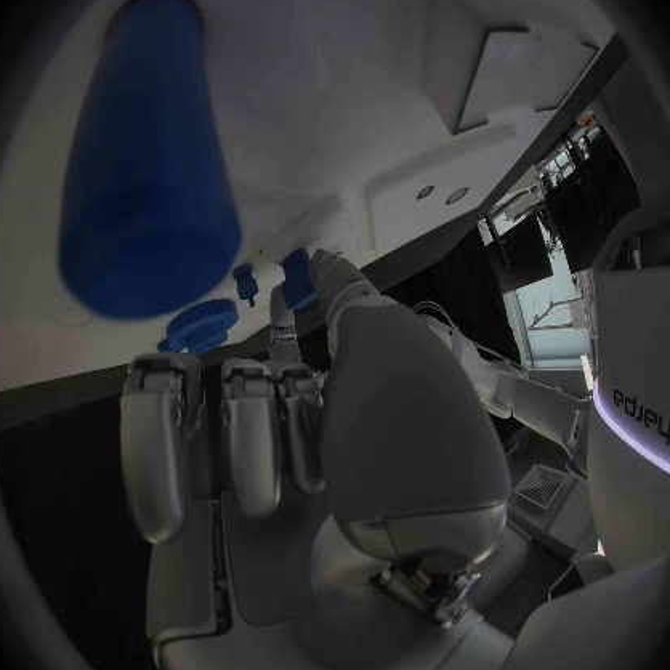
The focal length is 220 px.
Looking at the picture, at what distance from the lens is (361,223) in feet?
0.494

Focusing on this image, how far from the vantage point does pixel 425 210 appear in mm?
160

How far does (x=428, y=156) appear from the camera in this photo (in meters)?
0.099

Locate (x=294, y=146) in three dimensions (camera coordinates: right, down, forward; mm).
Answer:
(-14, -54, 65)

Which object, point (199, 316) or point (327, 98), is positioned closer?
point (327, 98)

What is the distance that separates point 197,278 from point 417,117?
128mm

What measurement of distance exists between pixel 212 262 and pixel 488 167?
0.200m

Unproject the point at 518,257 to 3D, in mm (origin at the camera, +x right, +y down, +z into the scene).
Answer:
(1218, -417, 1089)

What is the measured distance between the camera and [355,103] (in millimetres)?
57

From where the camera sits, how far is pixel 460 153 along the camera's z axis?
0.322 feet

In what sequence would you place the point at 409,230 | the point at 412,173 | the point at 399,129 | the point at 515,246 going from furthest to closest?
the point at 515,246 > the point at 409,230 > the point at 412,173 > the point at 399,129

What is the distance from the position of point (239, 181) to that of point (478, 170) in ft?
0.531

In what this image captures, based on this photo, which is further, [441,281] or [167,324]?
[441,281]

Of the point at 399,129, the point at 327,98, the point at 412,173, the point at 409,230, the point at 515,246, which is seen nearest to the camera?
the point at 327,98

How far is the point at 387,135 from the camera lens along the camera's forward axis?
3.04 inches

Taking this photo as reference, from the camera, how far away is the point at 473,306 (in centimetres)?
126.4

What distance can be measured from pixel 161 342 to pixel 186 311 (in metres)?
0.050

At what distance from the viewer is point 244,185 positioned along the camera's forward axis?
0.070 meters

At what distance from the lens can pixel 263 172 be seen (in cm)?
7.0

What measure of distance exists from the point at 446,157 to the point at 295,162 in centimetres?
8.9

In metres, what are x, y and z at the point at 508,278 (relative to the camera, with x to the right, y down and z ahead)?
(1.198, -0.318, 1.181)

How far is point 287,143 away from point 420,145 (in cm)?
7.1

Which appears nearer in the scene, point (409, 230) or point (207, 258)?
point (207, 258)
